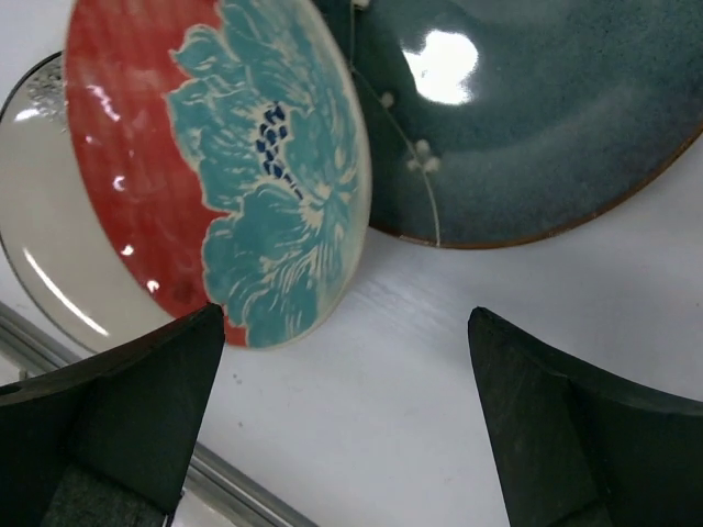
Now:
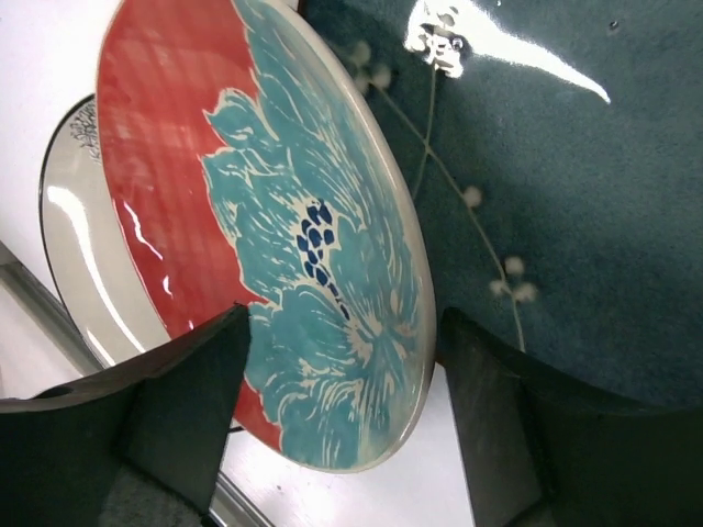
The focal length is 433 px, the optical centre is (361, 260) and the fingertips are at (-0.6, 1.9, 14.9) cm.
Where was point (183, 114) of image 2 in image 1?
[150, 58]
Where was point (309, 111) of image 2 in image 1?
[265, 27]
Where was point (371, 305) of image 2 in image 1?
[320, 175]
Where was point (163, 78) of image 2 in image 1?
[132, 27]
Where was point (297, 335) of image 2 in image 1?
[257, 235]
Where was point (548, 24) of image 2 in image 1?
out of view
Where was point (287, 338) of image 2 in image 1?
[248, 242]
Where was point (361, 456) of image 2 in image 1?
[320, 309]
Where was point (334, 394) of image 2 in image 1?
[293, 274]
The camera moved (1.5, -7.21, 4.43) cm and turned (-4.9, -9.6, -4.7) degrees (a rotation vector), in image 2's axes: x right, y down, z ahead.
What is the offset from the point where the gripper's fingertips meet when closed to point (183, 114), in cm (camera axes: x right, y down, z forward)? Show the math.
Match in image 1: (150, 58)
Lens distortion: small
Without the rotation = (150, 58) rotated by (4.9, 9.6, 4.7) degrees = (244, 12)
Parallax in y = 12 - 114 = -102 px
Pixels from centre = 12 - 260 = -248 px
Depth = (focal length * move down - pixels from centre * move ahead) / parallax = (433 * (-7.21) - (-248) * 4.43) / (-102) = (-3121.93 - (-1098.64)) / (-102) = -2023.29 / (-102) = 19.8 cm
Right of the camera = (x - centre x) * depth / focal length = (183 - 361) * 19.8 / 433 = -8.1 cm
Down from the camera = (y - centre y) * depth / focal length = (114 - 260) * 19.8 / 433 = -6.7 cm
From the fingertips = (right, down, depth) - fingertips = (-8.1, -6.7, 19.8) - (-0.6, 1.9, 14.9) = (-7.5, -8.6, 4.9) cm
Would the fingertips close on that exact spot? no
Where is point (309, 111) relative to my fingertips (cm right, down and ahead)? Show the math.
Match in image 1: (265, 27)
Lens distortion: small
Without the rotation = (265, 27) rotated by (4.9, 9.6, 4.7) degrees = (357, -22)
Parallax in y = -22 - 111 = -133 px
Pixels from centre = -22 - 260 = -282 px
Depth = (focal length * move down - pixels from centre * move ahead) / parallax = (433 * (-7.21) - (-282) * 4.43) / (-133) = (-3121.93 - (-1249.26)) / (-133) = -1872.67 / (-133) = 14.1 cm
Right of the camera = (x - centre x) * depth / focal length = (309 - 361) * 14.1 / 433 = -1.7 cm
Down from the camera = (y - centre y) * depth / focal length = (111 - 260) * 14.1 / 433 = -4.9 cm
From the fingertips = (right, down, depth) - fingertips = (-1.7, -4.9, 14.1) - (-0.6, 1.9, 14.9) = (-1.1, -6.8, -0.8) cm
Would the fingertips close on that exact spot? no
